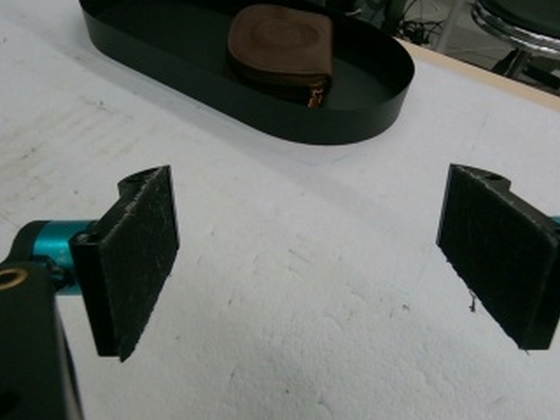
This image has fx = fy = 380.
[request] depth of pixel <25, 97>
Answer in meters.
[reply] That's 0.264 meters.
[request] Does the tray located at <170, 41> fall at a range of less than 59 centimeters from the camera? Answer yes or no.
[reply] yes
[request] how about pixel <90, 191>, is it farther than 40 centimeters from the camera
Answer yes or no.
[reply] no
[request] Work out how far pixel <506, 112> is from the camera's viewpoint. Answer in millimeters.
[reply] It's about 318 millimeters away.
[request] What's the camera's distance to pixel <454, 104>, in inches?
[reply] 12.5 inches from the camera.
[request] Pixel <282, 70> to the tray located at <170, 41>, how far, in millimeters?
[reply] Roughly 128 millimeters in a straight line.
